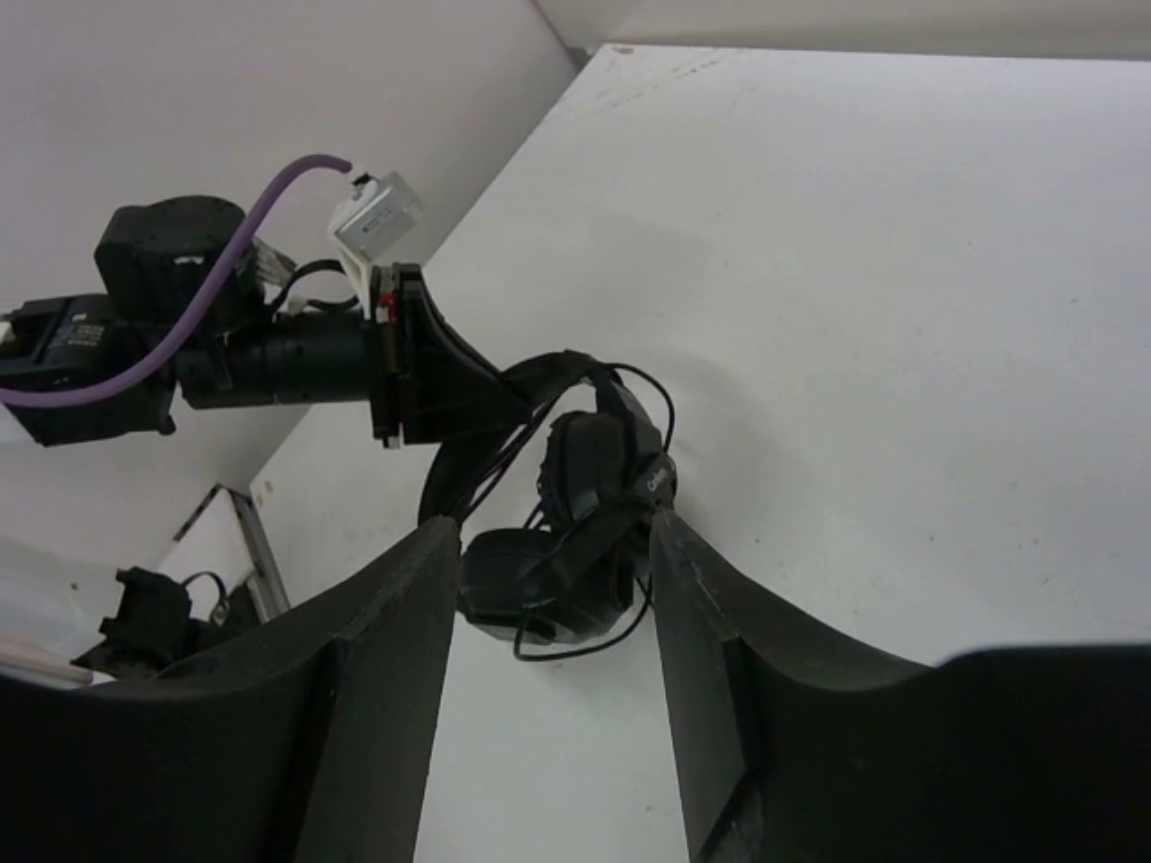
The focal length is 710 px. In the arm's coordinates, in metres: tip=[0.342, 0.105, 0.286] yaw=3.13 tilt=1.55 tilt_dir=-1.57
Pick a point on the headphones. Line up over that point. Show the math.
Headphones: at (553, 579)
Where the gripper would land: (893, 779)
Gap right in the image ≈ -0.094 m
Gap up in the image ≈ 0.070 m
Image right, in the arm's axes = (cos(yaw), sin(yaw)) = (cos(3.13), sin(3.13)) = (-1.000, 0.012)
Image up, in the arm's axes = (-sin(yaw), cos(yaw)) = (-0.012, -1.000)
Move = gap right * image right + gap up * image up = -0.094 * (-1.000, 0.012) + 0.070 * (-0.012, -1.000) = (0.093, -0.071) m
Goal = tip + move = (0.342, 0.105) + (0.093, -0.071) = (0.435, 0.034) m
Length of the move = sqrt(0.093^2 + (-0.071)^2) = 0.117 m
Already lined up (within 0.02 m)? 0.117 >= 0.02, so no
